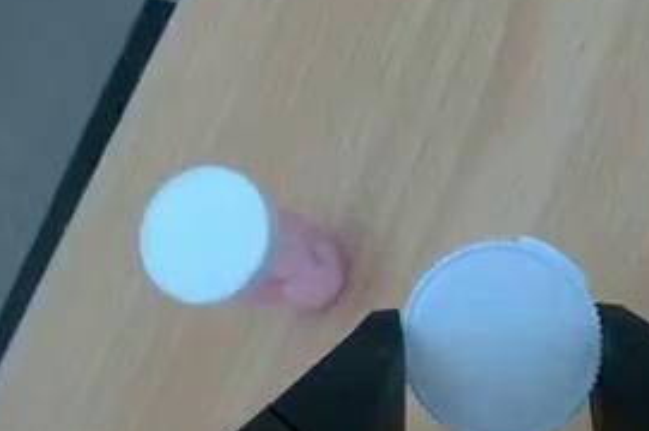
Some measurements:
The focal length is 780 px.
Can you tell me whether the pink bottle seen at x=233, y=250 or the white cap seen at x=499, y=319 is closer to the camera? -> The white cap
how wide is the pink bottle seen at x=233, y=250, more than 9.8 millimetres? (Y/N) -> Y
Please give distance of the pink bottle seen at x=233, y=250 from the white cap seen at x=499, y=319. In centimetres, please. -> 6.1 centimetres
